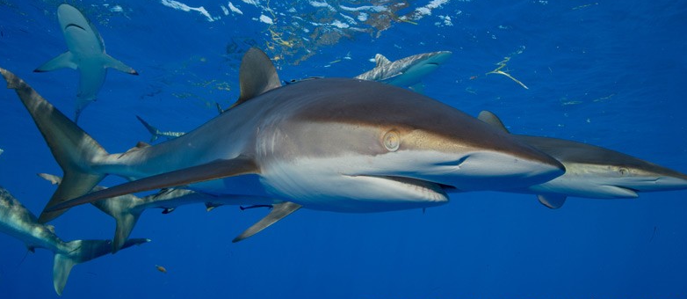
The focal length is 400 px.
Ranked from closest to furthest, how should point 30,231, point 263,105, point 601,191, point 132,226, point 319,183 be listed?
point 319,183 < point 263,105 < point 601,191 < point 132,226 < point 30,231

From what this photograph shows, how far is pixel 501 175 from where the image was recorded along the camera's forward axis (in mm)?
1661

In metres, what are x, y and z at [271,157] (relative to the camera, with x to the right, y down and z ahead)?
(-0.42, 0.05, 2.34)

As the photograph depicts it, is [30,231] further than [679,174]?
Yes

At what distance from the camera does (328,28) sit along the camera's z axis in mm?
15532

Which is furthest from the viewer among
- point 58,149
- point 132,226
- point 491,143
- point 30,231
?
point 30,231

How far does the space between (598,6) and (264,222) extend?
48.5ft

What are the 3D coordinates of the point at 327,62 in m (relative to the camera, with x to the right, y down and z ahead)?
(-0.76, -4.04, 18.78)

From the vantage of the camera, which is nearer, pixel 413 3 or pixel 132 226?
pixel 132 226

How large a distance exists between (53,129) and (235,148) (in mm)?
2004

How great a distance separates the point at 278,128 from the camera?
91.8 inches

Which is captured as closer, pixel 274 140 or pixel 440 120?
pixel 440 120

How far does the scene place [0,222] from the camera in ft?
22.3

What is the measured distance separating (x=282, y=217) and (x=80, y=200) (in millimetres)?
1631

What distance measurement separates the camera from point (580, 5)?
13549 mm

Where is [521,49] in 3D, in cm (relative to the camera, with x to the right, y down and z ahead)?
(739, -415, 1679)

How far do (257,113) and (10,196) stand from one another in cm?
674

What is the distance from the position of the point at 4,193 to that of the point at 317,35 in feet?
38.1

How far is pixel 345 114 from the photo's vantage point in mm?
2063

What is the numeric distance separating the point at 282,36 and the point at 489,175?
15608 mm

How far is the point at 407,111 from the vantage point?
2.03 metres

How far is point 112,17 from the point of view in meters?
15.3

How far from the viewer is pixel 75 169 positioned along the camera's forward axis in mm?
3778
